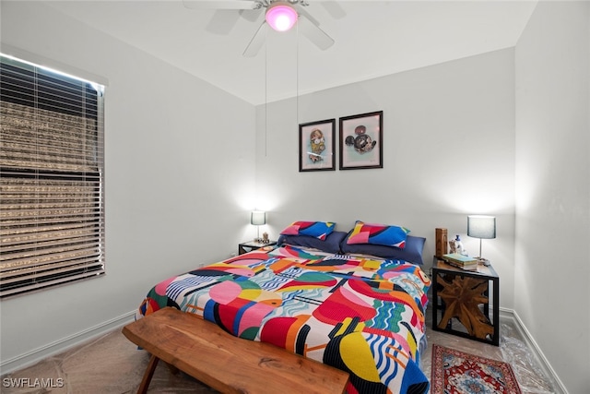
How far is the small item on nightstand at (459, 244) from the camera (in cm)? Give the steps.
Edge pixels: (458, 234), (458, 254)
Real size ≈ 19.4 cm
Size in pixels = 254 - 234 = 20 px
Focal length ≈ 250 px
Distance = focal length × real size / size in pixels = 250 × 19.4 / 20 = 242.5 cm
